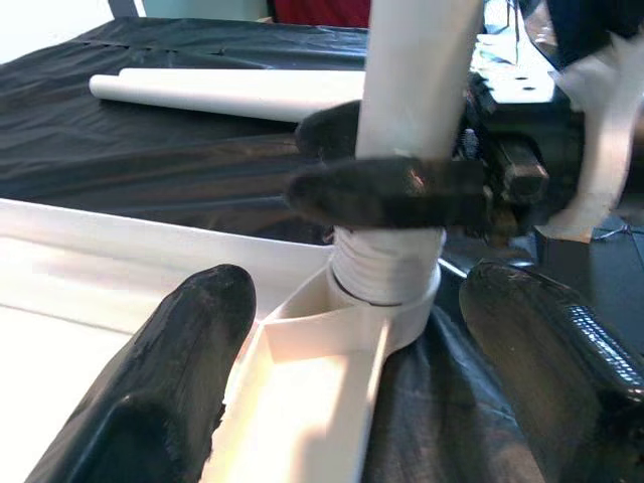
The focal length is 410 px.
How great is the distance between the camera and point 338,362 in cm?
19.2

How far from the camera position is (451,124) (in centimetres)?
14.8

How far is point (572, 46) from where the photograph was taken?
12.8 centimetres

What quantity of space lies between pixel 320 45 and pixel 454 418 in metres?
0.682

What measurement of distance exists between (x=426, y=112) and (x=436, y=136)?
1.0 cm

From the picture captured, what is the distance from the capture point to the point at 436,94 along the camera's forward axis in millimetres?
140

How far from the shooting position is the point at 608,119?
0.395 ft

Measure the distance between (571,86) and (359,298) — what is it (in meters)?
0.115

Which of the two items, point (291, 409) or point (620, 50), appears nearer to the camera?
point (620, 50)

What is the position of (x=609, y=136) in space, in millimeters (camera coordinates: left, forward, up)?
(-84, 122, 31)

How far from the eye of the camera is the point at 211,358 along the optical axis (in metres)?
0.075

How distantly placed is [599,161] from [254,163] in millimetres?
310

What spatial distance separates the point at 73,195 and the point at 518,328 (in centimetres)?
40.6

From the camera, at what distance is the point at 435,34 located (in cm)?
13.0

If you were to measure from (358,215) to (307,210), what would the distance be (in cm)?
1.9

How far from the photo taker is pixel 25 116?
524 millimetres

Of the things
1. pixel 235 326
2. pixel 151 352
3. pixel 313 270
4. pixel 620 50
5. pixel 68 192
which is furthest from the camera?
pixel 68 192

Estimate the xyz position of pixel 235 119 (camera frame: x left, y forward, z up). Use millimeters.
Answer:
(104, 464, 139)

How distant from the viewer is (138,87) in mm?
516

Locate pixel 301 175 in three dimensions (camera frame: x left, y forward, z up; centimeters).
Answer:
(0.9, 14.6, 2.3)

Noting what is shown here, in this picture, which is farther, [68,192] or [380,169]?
[68,192]

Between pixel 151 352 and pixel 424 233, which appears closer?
pixel 151 352

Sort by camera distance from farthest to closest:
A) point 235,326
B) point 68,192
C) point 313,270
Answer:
1. point 68,192
2. point 313,270
3. point 235,326
